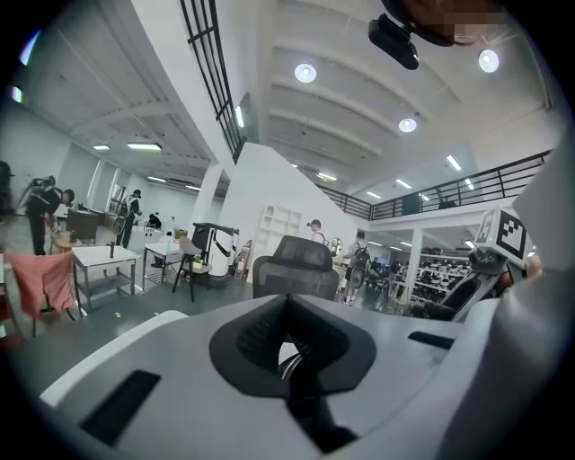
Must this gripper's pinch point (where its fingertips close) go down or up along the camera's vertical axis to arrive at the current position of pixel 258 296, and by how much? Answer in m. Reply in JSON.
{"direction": "down", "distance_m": 0.321}

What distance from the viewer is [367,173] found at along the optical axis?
226.52 inches

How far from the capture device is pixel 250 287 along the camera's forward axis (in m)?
2.550

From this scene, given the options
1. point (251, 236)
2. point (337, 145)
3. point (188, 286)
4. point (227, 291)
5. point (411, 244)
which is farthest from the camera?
point (337, 145)

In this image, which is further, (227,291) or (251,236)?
(251,236)

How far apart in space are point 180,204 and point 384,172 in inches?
345.29

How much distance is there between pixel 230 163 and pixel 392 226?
215.34 inches

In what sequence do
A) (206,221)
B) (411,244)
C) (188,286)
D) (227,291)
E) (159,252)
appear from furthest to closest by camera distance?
1. (411,244)
2. (206,221)
3. (227,291)
4. (188,286)
5. (159,252)

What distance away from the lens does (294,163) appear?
267.47 inches

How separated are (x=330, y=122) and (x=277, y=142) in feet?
8.532

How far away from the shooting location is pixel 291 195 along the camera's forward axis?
359.7 centimetres

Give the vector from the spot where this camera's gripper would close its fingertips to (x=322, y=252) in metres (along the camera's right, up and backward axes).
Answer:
(0.208, -0.112, -0.663)

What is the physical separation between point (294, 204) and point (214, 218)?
307.5 cm

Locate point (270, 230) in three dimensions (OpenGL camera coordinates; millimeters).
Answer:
(-357, -143, -3362)

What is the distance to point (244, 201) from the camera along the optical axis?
11.249 feet

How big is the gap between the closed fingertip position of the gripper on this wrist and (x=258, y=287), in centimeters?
64.3

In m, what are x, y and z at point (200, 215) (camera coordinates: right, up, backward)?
(-1.665, 0.188, -2.433)

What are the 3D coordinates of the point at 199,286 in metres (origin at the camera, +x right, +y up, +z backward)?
(-1.410, -1.020, -1.923)

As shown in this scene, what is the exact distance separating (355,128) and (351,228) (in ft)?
12.907

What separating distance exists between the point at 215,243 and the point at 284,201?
206.1 cm

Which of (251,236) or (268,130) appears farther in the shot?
(268,130)

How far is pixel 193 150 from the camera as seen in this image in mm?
2612

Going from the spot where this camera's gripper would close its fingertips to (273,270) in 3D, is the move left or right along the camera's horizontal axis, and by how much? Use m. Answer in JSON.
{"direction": "left", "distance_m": 0.071}

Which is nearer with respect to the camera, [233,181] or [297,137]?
[233,181]

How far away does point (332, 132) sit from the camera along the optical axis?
4.655m

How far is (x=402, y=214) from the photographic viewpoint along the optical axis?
12.536 feet

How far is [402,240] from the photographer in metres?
4.242
